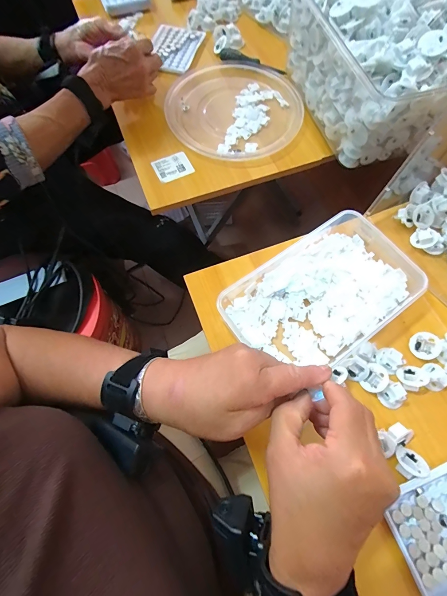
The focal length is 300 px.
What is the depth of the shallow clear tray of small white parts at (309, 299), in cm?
37.7
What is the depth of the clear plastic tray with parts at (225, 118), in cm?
53.3
